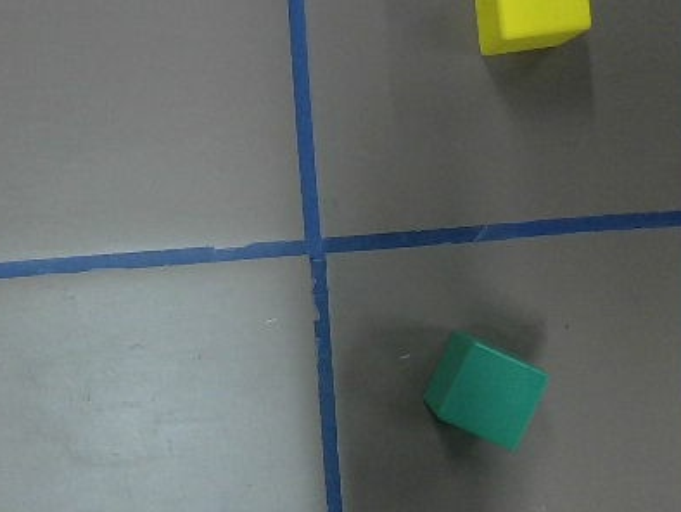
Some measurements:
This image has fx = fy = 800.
1. How far off is the spot at pixel x=502, y=52 from whoever took this picture? Round it.
approx. 50 cm
2. Work out how far the spot at pixel x=490, y=305 is from the spot at pixel x=562, y=44. Round it.
approx. 16 cm
3. Depth estimate for the spot at pixel x=294, y=165, please. Round it.
approx. 50 cm
4. Where along the depth axis is the spot at pixel x=490, y=305, counting from the camera? Round it.
approx. 51 cm
5. If I'm looking through this camera, how far away is the spot at pixel x=102, y=493? Round it.
approx. 50 cm
6. Distance, the spot at pixel x=102, y=493 to the spot at pixel x=294, y=165? Round it.
approx. 24 cm
7. Find the depth of the spot at pixel x=400, y=281. Round it.
approx. 51 cm
8. Estimate the camera's range to the spot at pixel x=562, y=44. Round it.
approx. 51 cm
